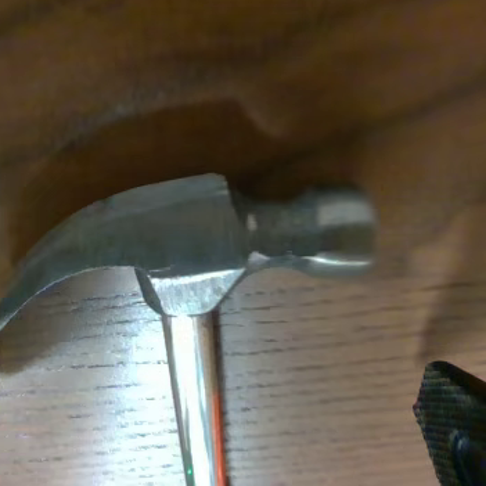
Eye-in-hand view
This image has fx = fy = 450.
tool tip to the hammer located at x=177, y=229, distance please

4.1 cm

